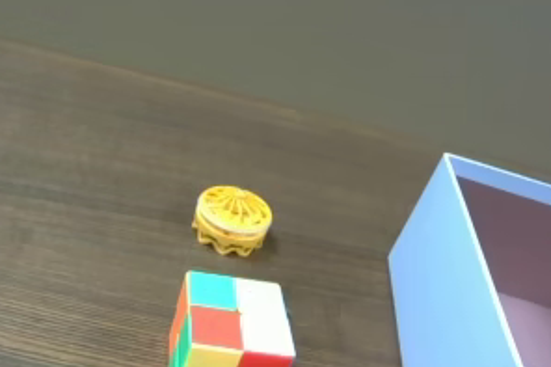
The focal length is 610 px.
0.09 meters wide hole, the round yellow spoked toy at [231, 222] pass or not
Yep.

